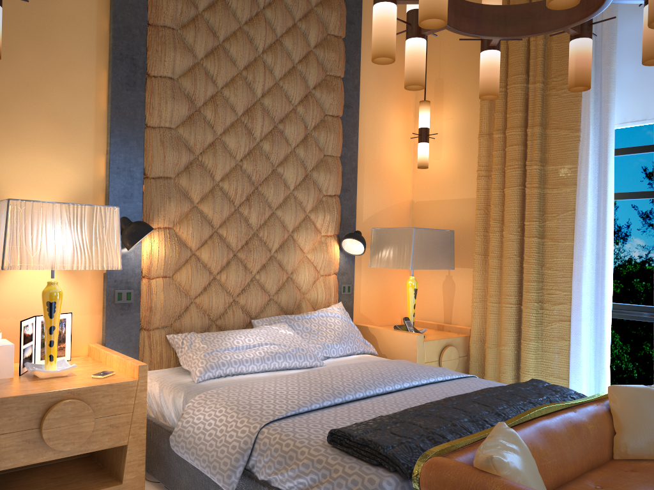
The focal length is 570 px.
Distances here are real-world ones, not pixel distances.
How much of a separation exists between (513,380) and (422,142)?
1.93m

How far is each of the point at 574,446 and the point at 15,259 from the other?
7.88 ft

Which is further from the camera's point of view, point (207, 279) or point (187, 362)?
point (207, 279)

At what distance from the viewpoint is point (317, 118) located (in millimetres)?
4049

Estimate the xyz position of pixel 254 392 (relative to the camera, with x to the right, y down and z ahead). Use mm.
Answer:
(-340, 638, 2659)

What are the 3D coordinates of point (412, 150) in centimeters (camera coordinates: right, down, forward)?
(73, -91, 486)

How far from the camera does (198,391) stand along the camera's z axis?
9.29 feet

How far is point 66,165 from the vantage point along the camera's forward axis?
3033mm

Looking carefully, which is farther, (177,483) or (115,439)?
(177,483)

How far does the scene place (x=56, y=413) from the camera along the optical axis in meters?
2.35

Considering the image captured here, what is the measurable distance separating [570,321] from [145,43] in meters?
3.11

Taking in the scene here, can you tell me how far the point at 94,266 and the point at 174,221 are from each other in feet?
2.76

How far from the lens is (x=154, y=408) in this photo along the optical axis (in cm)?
300

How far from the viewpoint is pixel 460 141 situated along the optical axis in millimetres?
4493

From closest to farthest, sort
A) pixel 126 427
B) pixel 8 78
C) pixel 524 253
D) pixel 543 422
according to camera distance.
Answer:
pixel 543 422, pixel 126 427, pixel 8 78, pixel 524 253

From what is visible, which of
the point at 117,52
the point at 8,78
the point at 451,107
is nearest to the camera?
the point at 8,78

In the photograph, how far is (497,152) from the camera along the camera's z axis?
3.99 meters

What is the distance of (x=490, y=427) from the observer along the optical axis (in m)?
2.08

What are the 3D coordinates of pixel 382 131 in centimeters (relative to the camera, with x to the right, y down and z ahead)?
(46, -102, 461)

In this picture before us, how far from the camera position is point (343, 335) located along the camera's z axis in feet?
12.5

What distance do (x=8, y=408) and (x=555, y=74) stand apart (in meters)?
3.63

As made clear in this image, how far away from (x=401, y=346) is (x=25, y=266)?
98.2 inches

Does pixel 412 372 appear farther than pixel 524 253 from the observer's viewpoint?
No
